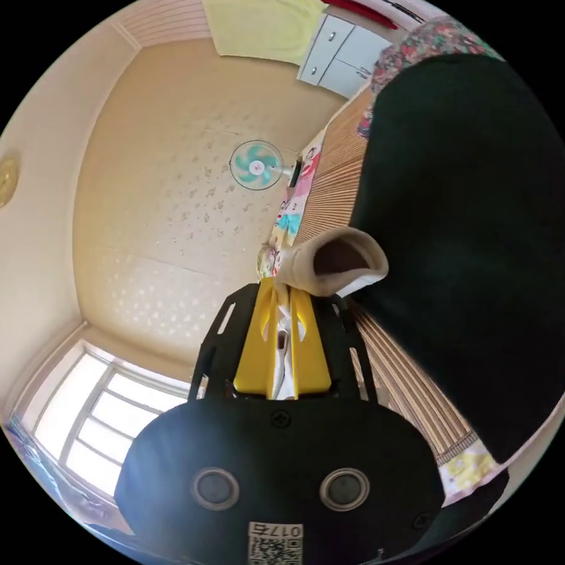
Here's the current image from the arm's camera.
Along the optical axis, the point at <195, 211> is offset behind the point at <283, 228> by 0.2 m.
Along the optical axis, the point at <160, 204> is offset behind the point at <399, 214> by 1.2 m.
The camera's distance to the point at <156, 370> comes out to 1.7 m.
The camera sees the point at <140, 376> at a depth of 1.7 m.
